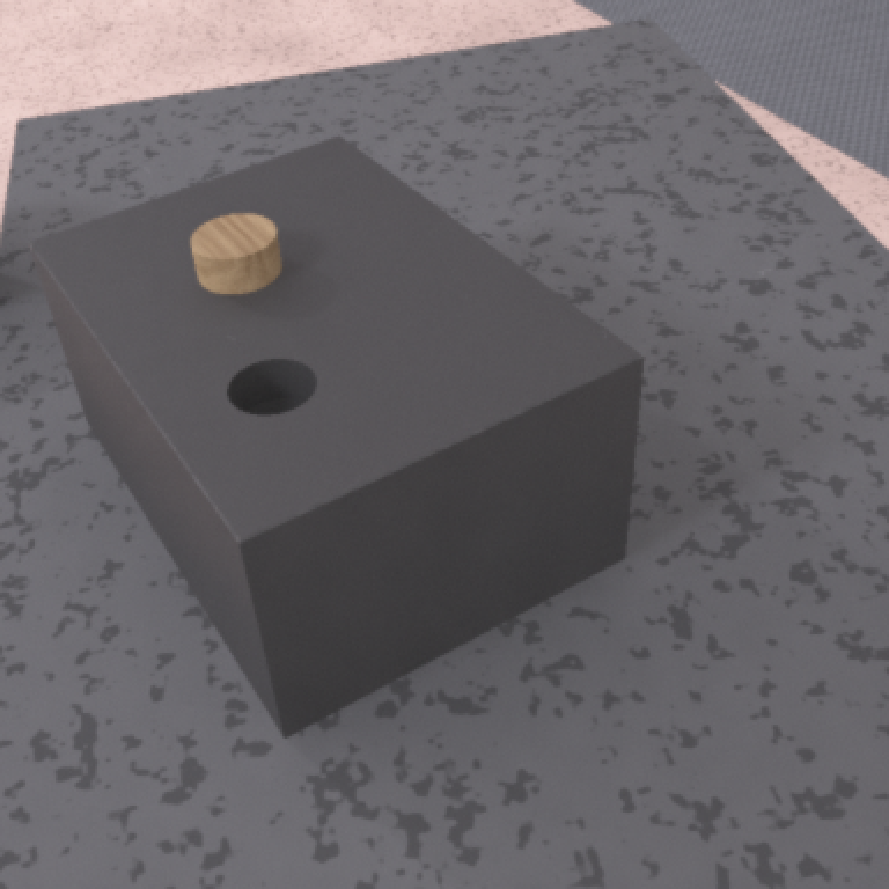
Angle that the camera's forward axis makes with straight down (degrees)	49
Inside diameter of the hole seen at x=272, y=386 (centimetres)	2.1
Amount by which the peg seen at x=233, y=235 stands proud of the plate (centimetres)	1.1
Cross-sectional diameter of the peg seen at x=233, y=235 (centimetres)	2.3
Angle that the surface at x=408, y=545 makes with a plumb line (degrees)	0
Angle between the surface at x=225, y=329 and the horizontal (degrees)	0
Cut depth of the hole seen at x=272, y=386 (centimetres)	1.2
